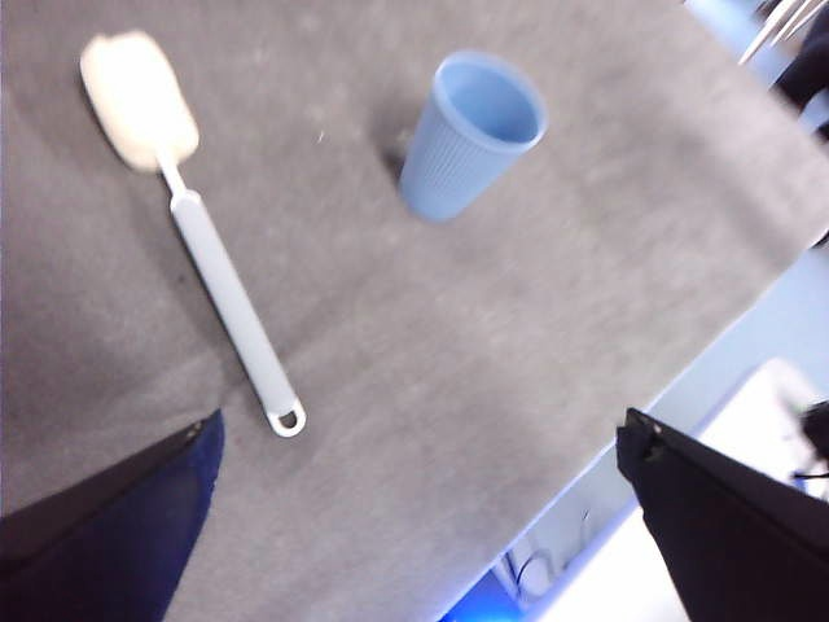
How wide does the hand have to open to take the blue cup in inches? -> 2.7 inches
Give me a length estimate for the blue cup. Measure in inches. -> 4.6 inches
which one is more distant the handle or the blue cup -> The blue cup
